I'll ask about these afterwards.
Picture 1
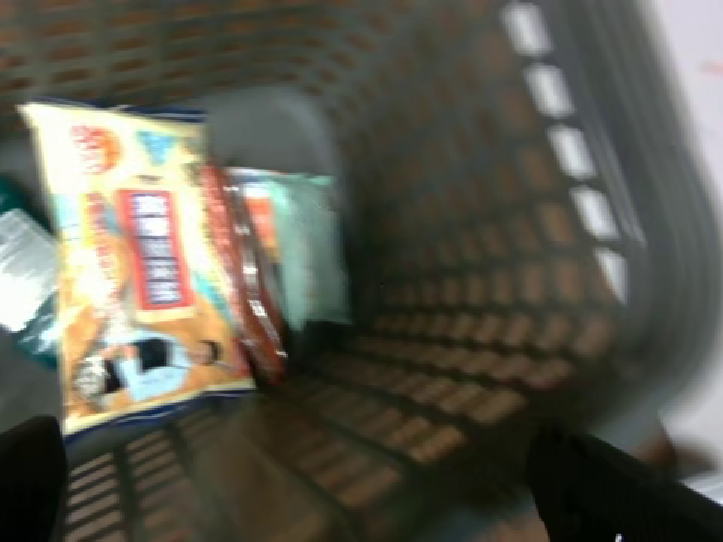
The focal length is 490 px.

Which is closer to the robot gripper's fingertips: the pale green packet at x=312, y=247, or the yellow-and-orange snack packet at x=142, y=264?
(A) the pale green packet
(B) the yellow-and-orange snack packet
(B)

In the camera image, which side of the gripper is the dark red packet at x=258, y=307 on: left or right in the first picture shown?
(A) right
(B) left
(B)

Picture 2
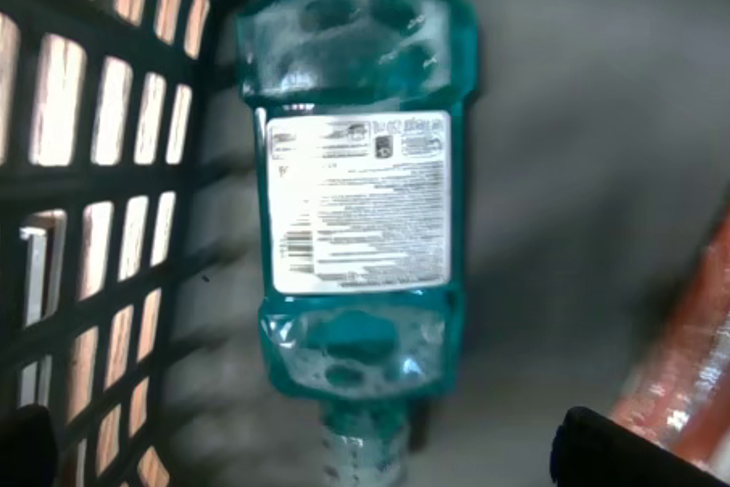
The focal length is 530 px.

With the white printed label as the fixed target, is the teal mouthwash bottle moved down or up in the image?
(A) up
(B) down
(B)

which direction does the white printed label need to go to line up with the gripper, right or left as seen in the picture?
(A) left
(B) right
(A)

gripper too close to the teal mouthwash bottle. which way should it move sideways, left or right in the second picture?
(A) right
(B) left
(B)

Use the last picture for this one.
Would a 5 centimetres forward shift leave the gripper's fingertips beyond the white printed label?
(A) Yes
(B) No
(B)

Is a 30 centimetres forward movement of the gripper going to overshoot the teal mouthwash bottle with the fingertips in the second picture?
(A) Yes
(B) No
(A)

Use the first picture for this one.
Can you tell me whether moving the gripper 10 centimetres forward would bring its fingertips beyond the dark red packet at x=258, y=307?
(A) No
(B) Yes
(A)

